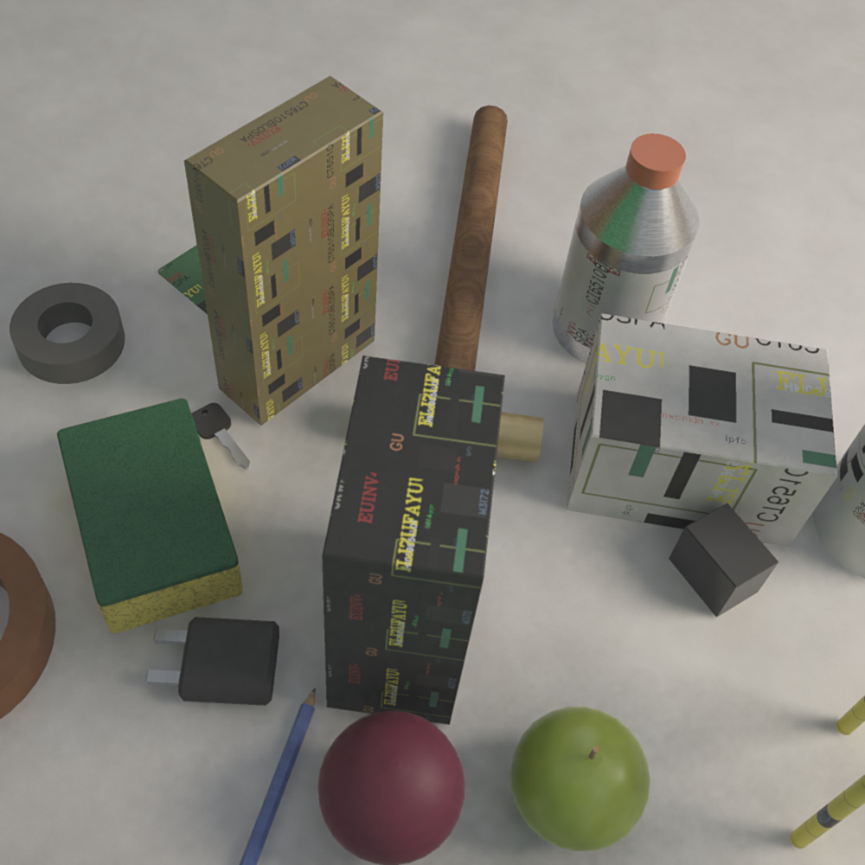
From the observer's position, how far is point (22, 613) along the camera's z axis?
54.1 centimetres

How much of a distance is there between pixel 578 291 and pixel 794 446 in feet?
0.52

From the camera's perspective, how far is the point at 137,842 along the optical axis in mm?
506

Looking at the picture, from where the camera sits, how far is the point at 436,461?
0.44m

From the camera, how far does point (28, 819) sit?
0.51 metres

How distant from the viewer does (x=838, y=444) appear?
0.67 metres

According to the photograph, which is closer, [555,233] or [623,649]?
[623,649]

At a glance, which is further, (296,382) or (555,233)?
(555,233)

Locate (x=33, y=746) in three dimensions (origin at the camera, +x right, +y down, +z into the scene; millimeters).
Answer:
(-193, 152, 528)

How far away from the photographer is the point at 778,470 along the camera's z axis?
56.3cm

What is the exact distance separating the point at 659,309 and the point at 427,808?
12.88 inches

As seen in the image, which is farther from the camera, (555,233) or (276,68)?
(276,68)

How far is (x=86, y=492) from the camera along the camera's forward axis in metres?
0.57

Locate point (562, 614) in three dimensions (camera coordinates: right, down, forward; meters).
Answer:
(0.070, 0.098, 0.588)

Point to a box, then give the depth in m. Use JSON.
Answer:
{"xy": [408, 536], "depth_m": 0.423}

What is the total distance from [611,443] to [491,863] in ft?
0.70

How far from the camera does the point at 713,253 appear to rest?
2.463 feet

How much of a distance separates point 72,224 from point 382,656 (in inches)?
15.75
